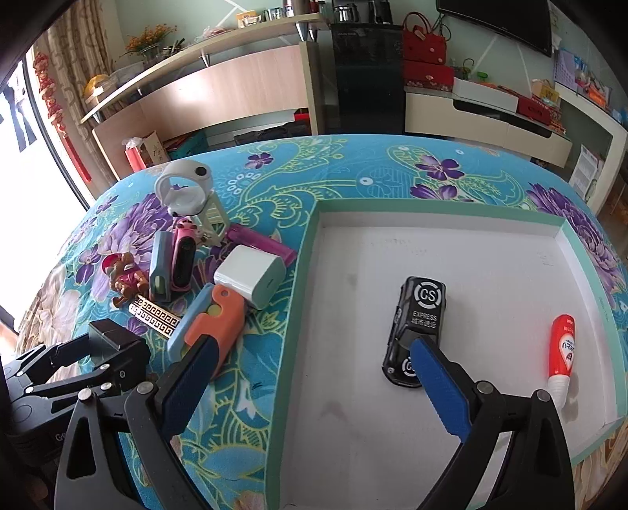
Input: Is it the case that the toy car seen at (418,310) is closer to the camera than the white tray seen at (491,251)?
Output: Yes
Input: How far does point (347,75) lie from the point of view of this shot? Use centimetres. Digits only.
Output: 84.4
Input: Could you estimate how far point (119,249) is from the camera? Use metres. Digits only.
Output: 0.257
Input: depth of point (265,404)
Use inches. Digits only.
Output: 5.3
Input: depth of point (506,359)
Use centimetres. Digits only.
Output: 12.2
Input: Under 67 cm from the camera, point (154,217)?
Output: Yes
